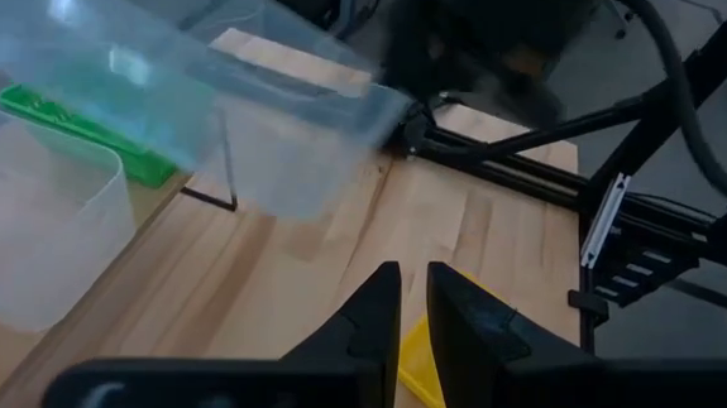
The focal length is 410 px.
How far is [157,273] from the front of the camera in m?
0.519

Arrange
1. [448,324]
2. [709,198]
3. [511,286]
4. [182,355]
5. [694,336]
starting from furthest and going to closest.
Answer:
[709,198]
[694,336]
[511,286]
[182,355]
[448,324]

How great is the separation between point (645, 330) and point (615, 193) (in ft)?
3.941

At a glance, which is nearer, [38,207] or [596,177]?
[38,207]

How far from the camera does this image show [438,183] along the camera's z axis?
27.28 inches

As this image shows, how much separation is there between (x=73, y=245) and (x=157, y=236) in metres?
0.249

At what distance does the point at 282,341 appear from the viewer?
488mm

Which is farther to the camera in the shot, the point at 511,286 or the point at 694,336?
the point at 694,336

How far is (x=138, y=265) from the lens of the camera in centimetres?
52.2

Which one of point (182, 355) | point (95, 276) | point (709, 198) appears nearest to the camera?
point (95, 276)

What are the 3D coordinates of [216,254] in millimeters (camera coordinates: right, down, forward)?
(-193, 67, 548)

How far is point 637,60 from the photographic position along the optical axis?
2.810 metres

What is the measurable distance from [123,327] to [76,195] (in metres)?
0.166

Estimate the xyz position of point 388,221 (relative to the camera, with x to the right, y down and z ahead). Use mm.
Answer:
(39, 27, 626)

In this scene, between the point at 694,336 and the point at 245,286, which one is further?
the point at 694,336

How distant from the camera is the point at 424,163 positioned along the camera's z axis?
0.719 meters

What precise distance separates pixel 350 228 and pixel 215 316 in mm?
219

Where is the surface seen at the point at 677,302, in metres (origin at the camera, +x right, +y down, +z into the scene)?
(1.271, 0.399, 1.580)

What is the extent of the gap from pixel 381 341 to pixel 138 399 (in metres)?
0.039

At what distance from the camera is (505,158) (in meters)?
0.728

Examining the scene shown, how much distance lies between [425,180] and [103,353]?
50.1 centimetres

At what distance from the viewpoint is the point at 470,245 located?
0.621m

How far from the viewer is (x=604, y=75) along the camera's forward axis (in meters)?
2.607
